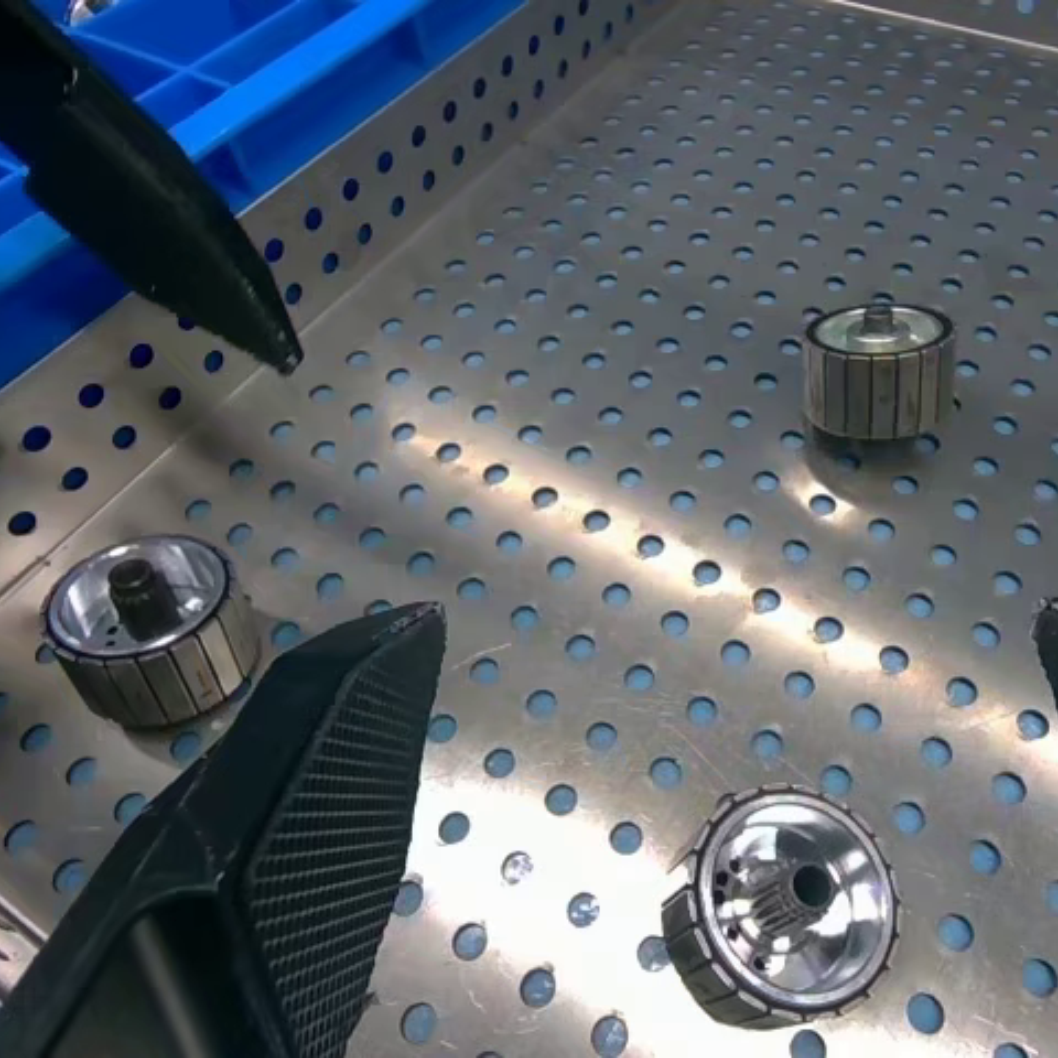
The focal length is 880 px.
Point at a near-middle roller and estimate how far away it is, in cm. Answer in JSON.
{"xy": [785, 904], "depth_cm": 14.7}
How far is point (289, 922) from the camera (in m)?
0.06
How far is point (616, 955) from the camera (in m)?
0.17
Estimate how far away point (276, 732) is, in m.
0.07
